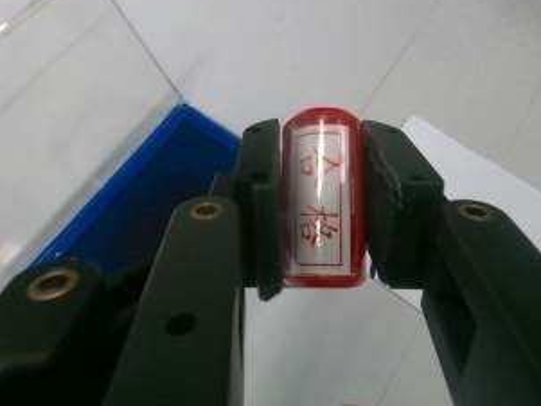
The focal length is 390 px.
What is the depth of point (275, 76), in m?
0.26
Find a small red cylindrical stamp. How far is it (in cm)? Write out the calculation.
Position in the image: (322, 167)
Endpoints: (323, 108), (323, 286)
Size in the image = 286 − 108 = 178 px
Physical size ≈ 4.7 cm
Distance from the camera = focal length × physical size ÷ size in the image = 390 × 4.7 ÷ 178 = 10.3 cm
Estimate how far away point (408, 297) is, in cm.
20.9
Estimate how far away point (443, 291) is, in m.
0.08
